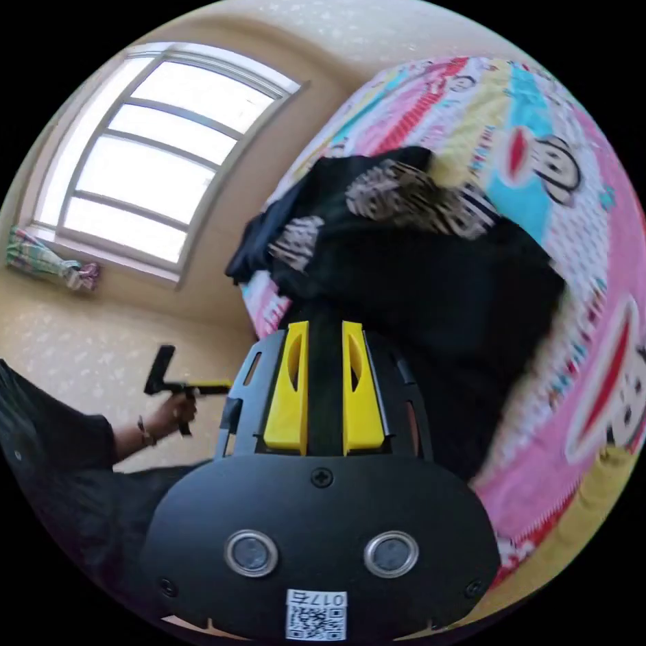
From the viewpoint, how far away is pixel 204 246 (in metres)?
1.200

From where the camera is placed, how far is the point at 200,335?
1349 mm

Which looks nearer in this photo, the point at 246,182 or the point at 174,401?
the point at 174,401

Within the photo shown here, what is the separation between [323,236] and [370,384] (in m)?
0.325

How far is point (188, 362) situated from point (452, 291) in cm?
141.1

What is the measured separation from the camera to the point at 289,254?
0.432 metres

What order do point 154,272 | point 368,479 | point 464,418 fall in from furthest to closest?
point 154,272, point 464,418, point 368,479

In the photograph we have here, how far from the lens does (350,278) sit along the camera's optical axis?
0.305 m

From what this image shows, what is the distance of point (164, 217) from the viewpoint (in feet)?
3.281

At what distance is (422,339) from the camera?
0.231m

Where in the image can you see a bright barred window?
(150, 158)

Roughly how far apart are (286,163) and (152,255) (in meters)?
1.213

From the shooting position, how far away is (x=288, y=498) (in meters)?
0.037

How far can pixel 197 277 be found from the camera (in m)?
1.281

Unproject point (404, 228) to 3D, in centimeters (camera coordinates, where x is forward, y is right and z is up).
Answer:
(26.4, 12.8, 14.7)

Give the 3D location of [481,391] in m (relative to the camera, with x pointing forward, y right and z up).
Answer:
(0.168, 0.182, -0.077)

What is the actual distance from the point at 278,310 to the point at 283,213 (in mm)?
285

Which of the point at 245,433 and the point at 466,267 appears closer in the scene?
the point at 245,433
